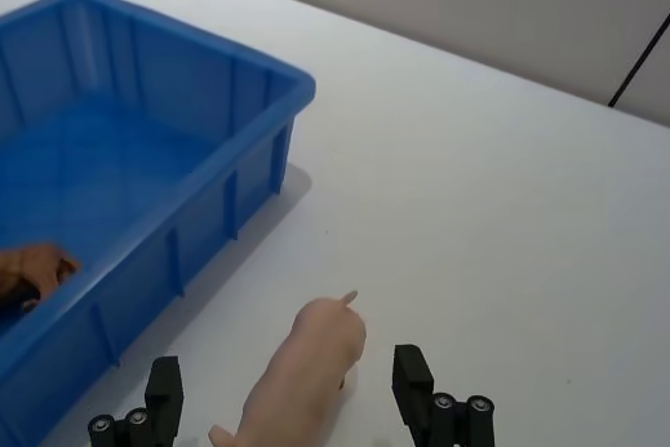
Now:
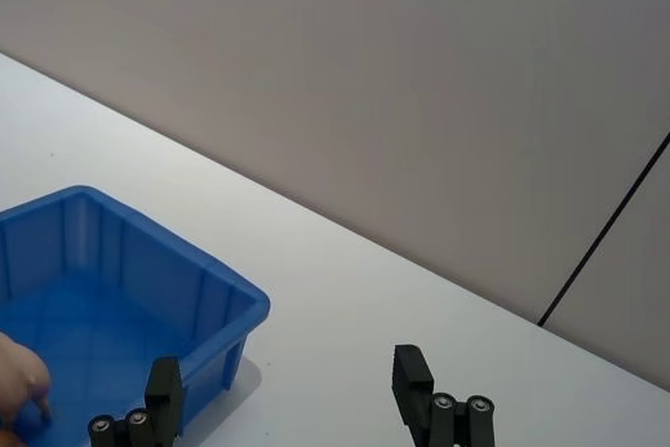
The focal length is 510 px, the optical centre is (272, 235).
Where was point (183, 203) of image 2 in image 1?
[195, 19]
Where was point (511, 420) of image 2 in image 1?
[586, 198]
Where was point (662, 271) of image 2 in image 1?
out of view
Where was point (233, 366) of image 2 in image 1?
[281, 161]
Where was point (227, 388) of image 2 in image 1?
[277, 191]
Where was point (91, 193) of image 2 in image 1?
out of view
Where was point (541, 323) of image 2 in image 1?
[612, 104]
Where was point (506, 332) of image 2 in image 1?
[572, 116]
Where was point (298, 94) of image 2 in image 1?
out of view
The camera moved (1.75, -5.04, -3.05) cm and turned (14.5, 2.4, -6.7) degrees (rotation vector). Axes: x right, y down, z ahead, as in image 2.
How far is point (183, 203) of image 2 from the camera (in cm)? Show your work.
Match in image 1: (195, 19)
Lens distortion: small
With the camera's turn undone = (195, 19) rotated by (-14.5, -2.4, 6.7) degrees = (196, 150)
Parallax in y = 150 - 203 = -53 px
Pixels from centre = 150 - 235 = -85 px
Depth = (focal length × move down - pixels from centre × move ahead) / parallax = (510 × (-5.04) - (-85) × (-3.05)) / (-53) = (-2570.4 - 259.25) / (-53) = -2829.65 / (-53) = 53.4 cm
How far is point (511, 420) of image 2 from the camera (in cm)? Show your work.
Match in image 1: (586, 198)
Lens distortion: small
With the camera's turn undone = (586, 198) rotated by (-14.5, -2.4, 6.7) degrees = (559, 363)
Parallax in y = 363 - 420 = -57 px
Pixels from centre = 363 - 235 = 128 px
Depth = (focal length × move down - pixels from centre × move ahead) / parallax = (510 × (-5.04) - 128 × (-3.05)) / (-57) = (-2570.4 - (-390.4)) / (-57) = -2180 / (-57) = 38.2 cm
